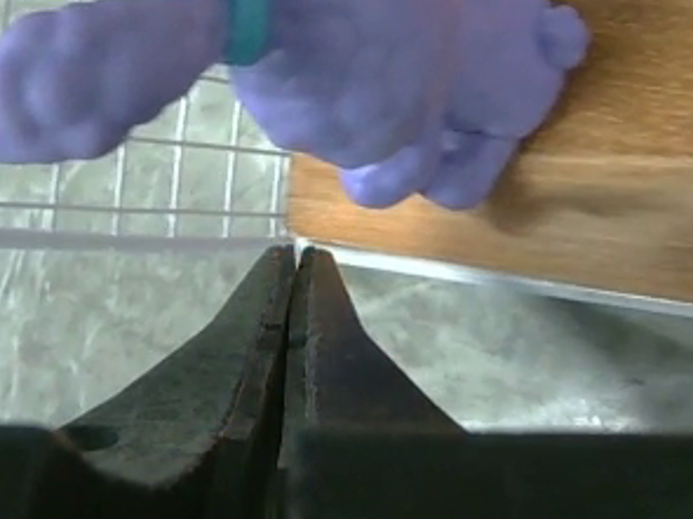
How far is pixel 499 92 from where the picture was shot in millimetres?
134

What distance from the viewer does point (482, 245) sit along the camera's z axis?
0.154 meters

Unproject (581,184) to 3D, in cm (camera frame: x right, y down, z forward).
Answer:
(3.6, -1.2, 14.0)

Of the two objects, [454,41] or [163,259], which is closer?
[454,41]

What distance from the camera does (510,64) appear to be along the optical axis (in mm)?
132

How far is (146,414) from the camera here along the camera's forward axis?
83mm

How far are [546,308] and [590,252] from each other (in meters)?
0.023

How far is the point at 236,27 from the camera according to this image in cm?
10.7

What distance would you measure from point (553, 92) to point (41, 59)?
7.9cm

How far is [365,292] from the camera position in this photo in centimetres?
19.2

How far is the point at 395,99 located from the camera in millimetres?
119

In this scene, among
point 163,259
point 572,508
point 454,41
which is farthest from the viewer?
point 163,259

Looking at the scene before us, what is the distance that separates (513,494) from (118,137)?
76mm

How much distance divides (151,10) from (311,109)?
1.05 inches

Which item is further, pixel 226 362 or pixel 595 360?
pixel 595 360

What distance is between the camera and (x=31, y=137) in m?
0.094

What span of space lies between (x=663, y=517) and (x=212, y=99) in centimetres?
20.9

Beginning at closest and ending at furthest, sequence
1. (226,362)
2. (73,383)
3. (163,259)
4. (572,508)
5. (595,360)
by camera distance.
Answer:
(572,508) < (226,362) < (595,360) < (163,259) < (73,383)

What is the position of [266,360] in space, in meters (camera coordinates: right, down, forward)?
(-0.008, 0.010, 0.098)

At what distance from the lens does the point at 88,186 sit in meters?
0.277

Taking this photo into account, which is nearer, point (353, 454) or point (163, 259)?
point (353, 454)

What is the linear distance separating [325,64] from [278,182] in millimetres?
96

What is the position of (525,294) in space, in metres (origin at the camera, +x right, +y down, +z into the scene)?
(0.031, 0.006, 0.164)
